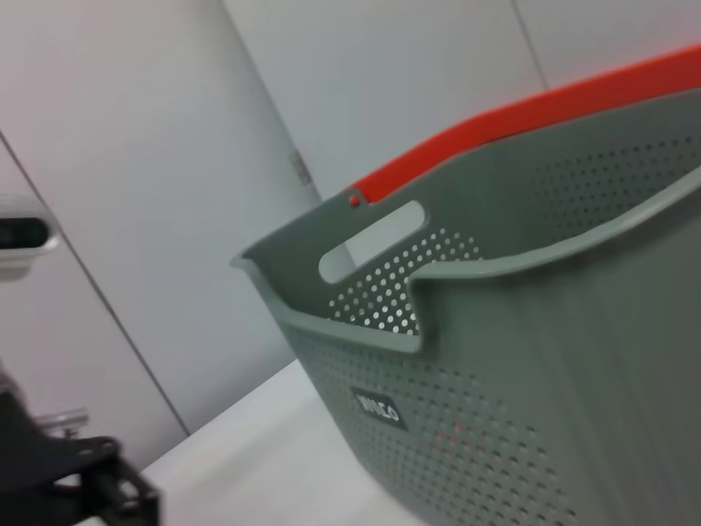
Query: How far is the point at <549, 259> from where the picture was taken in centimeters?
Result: 19.8 centimeters
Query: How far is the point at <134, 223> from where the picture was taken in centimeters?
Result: 78.0 centimeters
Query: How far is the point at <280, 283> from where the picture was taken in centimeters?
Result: 51.8 centimeters
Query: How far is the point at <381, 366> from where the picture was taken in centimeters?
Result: 33.1 centimeters
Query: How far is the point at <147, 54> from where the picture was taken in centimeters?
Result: 76.3 centimeters
